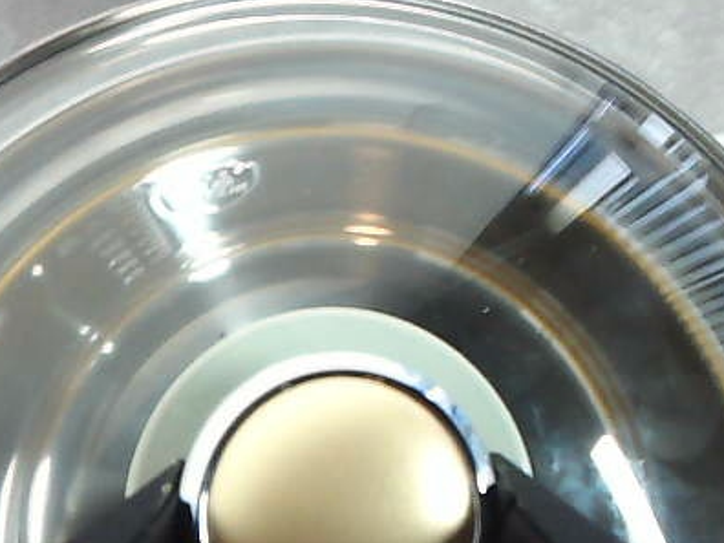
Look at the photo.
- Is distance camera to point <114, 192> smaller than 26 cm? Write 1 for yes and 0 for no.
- 1
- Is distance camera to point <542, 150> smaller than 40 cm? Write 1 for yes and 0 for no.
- 1
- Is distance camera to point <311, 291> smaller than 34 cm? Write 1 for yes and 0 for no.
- 1
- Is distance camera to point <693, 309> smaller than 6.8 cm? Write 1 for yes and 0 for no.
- 0
